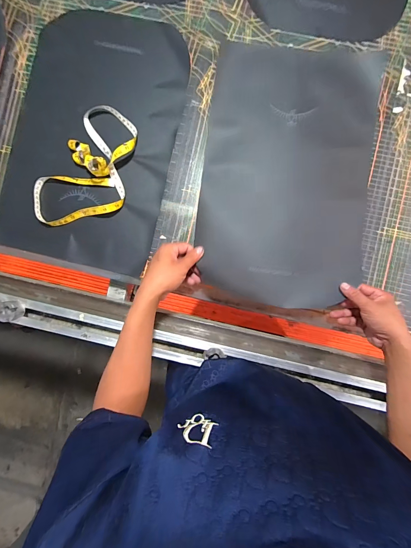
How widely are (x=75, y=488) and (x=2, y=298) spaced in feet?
1.38

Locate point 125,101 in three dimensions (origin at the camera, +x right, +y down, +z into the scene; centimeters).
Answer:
(-16.6, -35.8, 56.5)

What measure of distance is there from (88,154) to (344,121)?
19.97 inches

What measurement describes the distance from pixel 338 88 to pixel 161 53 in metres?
0.36

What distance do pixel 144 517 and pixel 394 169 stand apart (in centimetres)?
66.5

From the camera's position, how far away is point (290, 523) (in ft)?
0.62

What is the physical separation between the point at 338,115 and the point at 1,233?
720 millimetres

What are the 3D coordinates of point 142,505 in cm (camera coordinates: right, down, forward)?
(-5.0, 18.2, 21.5)

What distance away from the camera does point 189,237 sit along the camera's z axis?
553mm

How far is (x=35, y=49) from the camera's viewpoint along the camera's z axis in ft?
1.87

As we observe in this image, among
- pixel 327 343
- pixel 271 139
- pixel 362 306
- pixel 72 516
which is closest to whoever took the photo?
pixel 72 516

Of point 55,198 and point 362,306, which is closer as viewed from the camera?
point 362,306

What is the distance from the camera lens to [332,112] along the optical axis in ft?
1.75

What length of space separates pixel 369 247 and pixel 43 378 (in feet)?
4.86

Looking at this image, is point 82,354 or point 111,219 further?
point 82,354

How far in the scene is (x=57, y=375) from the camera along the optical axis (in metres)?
1.34

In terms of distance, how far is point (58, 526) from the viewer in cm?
20.9

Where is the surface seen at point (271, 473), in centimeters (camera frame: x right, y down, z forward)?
(5.5, 16.5, 22.6)

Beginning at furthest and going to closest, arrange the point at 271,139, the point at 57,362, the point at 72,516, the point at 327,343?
the point at 57,362 > the point at 327,343 > the point at 271,139 > the point at 72,516

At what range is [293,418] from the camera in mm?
304

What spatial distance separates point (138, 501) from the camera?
0.22 metres

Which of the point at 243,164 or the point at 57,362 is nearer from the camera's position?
the point at 243,164

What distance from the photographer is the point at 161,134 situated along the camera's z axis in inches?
21.89
